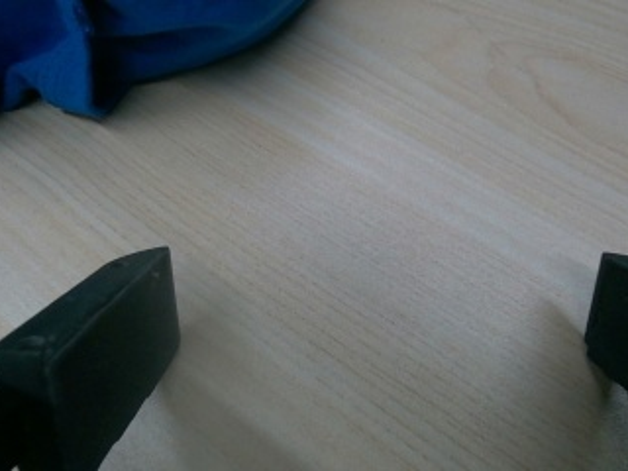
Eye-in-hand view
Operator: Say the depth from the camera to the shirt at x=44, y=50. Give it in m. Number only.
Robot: 0.127
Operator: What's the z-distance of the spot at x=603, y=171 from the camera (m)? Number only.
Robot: 0.114
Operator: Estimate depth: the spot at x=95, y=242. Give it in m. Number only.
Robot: 0.114
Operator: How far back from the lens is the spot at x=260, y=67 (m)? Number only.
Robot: 0.139
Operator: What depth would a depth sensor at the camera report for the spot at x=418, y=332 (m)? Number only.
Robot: 0.097
